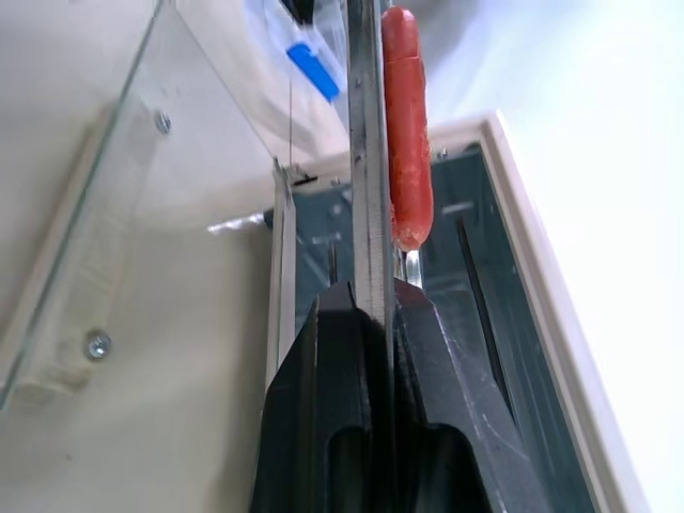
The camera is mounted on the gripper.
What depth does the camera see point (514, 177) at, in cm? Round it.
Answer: about 25 centimetres
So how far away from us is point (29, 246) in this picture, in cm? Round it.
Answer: about 16 centimetres
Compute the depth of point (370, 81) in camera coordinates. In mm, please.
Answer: about 85 millimetres
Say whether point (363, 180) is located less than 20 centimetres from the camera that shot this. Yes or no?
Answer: yes
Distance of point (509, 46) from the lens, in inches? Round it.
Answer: about 32 inches
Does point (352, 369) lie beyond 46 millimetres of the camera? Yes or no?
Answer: yes
